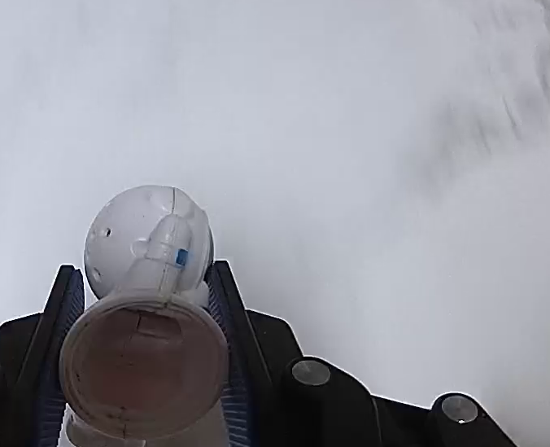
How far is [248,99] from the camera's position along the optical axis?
0.303 metres

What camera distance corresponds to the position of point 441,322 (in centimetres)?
27.6

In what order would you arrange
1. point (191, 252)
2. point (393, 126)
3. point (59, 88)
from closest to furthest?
point (191, 252) → point (59, 88) → point (393, 126)

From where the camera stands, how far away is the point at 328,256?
0.273m

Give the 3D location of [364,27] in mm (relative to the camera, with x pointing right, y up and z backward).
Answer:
(76, 149, -368)

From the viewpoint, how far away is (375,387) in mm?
250

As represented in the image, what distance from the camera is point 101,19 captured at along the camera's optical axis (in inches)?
11.79

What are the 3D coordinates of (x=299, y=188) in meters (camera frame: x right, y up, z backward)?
(0.014, 0.020, -0.285)

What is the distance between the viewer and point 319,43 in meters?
0.343

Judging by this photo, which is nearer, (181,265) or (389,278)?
(181,265)

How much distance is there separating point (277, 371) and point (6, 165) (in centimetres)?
21.1

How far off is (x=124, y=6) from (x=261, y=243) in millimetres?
191

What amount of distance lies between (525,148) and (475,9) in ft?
0.527

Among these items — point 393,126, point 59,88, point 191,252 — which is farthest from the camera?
point 393,126

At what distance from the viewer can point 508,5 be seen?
0.461m

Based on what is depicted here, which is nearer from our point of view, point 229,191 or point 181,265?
point 181,265

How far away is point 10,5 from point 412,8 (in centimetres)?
32.8

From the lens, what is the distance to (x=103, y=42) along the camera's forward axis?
0.955 ft

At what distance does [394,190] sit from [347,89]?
0.078m

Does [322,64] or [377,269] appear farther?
[322,64]

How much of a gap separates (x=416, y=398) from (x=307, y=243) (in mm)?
105

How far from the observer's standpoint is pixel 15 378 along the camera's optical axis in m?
0.080

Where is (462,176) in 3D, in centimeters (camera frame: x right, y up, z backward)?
(13.1, 2.8, -32.8)
